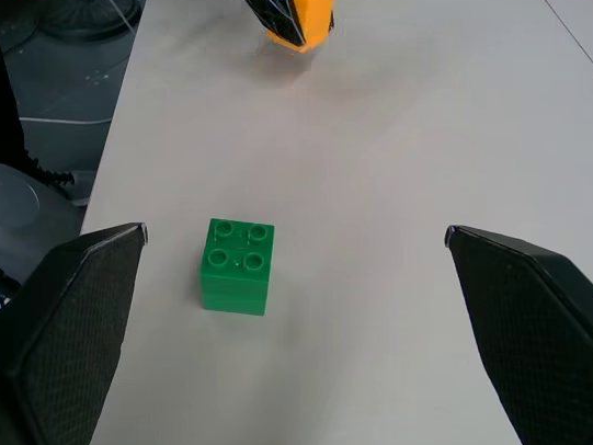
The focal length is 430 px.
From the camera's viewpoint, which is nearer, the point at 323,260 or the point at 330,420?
the point at 330,420

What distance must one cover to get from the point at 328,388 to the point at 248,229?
78 millimetres

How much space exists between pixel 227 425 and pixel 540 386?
5.45 inches

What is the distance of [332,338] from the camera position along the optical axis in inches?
8.15

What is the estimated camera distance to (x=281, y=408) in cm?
18.6

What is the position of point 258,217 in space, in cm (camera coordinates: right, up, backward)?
(-2.2, 0.3, -24.3)

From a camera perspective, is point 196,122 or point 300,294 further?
point 196,122

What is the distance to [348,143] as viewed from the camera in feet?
0.947

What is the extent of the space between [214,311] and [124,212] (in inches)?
3.11

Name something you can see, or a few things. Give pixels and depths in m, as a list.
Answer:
- yellow-orange brick [304,9]: 0.276 m

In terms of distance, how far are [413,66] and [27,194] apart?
34.9 centimetres

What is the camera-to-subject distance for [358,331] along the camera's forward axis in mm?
210

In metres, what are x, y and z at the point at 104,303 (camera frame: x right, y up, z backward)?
(-0.034, -0.014, -0.076)

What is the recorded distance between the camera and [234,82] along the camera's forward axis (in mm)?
314

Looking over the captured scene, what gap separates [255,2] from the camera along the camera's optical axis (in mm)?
275

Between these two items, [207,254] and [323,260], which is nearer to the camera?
[207,254]

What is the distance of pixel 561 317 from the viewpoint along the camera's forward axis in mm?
66

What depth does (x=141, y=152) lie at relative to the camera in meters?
0.264
